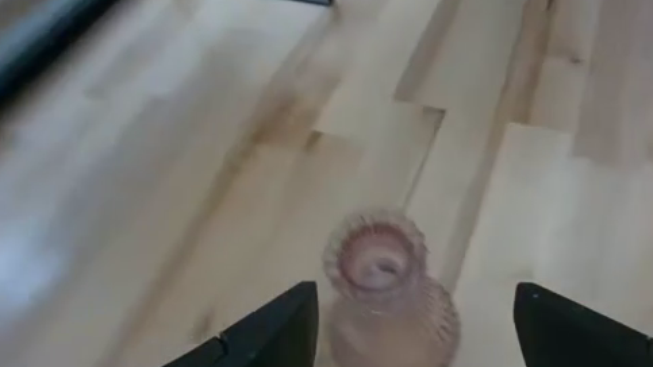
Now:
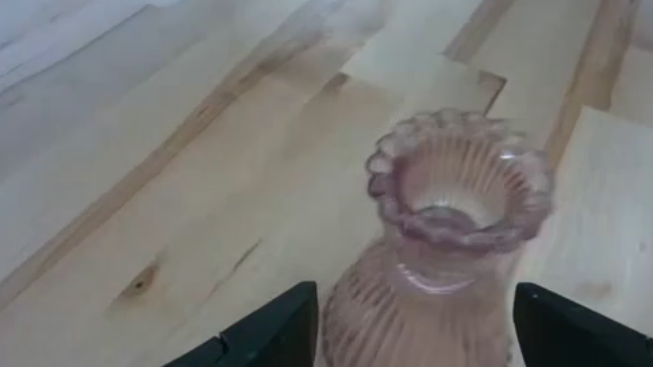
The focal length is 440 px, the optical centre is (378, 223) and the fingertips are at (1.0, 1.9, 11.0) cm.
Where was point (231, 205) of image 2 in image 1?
[254, 258]
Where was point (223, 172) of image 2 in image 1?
[242, 233]
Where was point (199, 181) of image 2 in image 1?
[227, 243]
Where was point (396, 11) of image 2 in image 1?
[352, 61]
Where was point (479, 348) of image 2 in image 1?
[432, 335]
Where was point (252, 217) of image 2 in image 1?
[270, 265]
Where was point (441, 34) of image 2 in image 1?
[389, 76]
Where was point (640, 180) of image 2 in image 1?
[553, 178]
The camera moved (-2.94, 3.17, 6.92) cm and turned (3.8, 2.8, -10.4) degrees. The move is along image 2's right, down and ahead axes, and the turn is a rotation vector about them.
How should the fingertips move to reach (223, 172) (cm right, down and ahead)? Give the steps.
Match in image 1: (242, 233)
Lens distortion: small
Corrected for the turn = (242, 233) rotated by (-3.8, -2.8, 10.4) degrees = (216, 235)
Parallax in y = 235 − 172 = 63 px
Pixels from centre = 235 − 223 = 12 px
Depth = (focal length × move down − pixels from centre × move ahead) / parallax = (440 × 3.17 − 12 × 6.92) / 63 = (1394.8 − 83.04) / 63 = 1311.76 / 63 = 20.8 cm
Right of the camera = (x − centre x) × depth / focal length = (223 − 378) × 20.8 / 440 = -7.3 cm
Down from the camera = (y − centre y) × depth / focal length = (172 − 223) × 20.8 / 440 = -2.4 cm
Offset = (right, down, depth) − fingertips = (-7.3, -2.4, 20.8) − (1.0, 1.9, 11.0) = (-8.3, -4.3, 9.8) cm
Would the fingertips close on that exact spot? no
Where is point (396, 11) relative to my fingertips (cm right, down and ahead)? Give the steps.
Match in image 1: (352, 61)
Lens distortion: small
Corrected for the turn = (352, 61) rotated by (-3.8, -2.8, 10.4) degrees = (358, 89)
Parallax in y = 89 − 11 = 78 px
Pixels from centre = 89 − 223 = -134 px
Depth = (focal length × move down − pixels from centre × move ahead) / parallax = (440 × 3.17 − (-134) × 6.92) / 78 = (1394.8 − (-927.28)) / 78 = 2322.08 / 78 = 29.8 cm
Right of the camera ≈ 1.3 cm
Down from the camera ≈ -14.5 cm
Offset = (right, down, depth) − fingertips = (1.3, -14.5, 29.8) − (1.0, 1.9, 11.0) = (0.3, -16.4, 18.8) cm
Would the fingertips close on that exact spot? no
